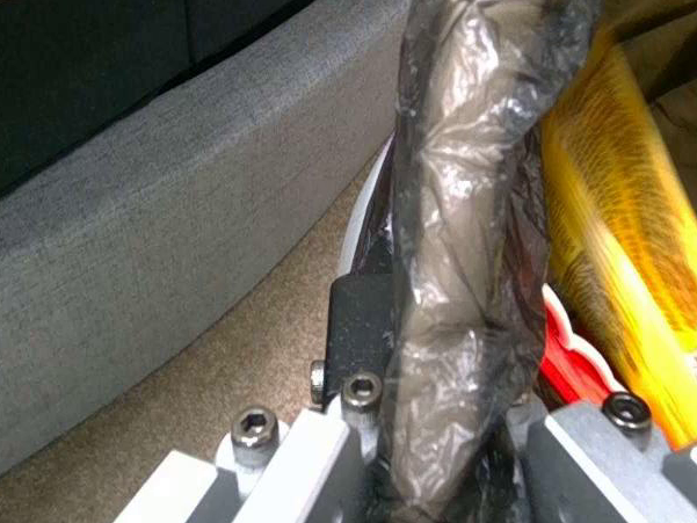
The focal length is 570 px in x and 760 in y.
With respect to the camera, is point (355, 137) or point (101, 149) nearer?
point (101, 149)

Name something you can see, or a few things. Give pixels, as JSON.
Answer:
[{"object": "yellow wrapper", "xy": [636, 255]}]

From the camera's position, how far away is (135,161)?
0.363m

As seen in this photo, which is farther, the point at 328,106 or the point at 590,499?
the point at 328,106

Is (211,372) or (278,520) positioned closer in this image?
(278,520)

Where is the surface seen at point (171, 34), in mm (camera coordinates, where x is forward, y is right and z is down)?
(363, -116, -111)

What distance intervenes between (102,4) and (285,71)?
0.146 m

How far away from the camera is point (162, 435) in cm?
47.4

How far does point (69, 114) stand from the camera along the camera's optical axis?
33.2 centimetres

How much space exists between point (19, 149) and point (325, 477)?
0.993ft

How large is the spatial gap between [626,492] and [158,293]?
0.396 m

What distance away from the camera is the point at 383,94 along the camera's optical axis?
0.557 meters

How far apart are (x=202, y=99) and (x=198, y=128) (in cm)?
2.0

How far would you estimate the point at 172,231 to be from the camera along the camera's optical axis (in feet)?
1.313

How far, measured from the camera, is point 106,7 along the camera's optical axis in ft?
1.023

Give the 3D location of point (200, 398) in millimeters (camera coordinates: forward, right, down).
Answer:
(493, -127, 87)

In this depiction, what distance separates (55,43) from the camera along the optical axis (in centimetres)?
29.9

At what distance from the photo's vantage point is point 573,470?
0.285 feet
